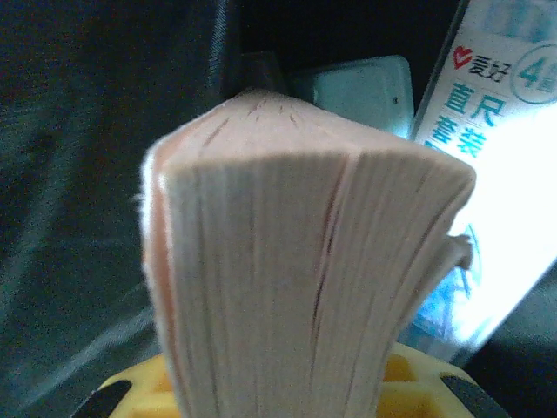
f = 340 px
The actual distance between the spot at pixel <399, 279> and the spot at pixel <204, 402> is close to 1.5 inches.
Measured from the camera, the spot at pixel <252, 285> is 2.1 inches away.
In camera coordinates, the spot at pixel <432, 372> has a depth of 2.6 inches.
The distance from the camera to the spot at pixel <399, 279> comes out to 2.3 inches.
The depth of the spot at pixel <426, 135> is 6.2 inches.
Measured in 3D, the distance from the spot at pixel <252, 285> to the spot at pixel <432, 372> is 1.6 inches.
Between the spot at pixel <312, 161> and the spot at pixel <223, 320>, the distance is 1.1 inches.
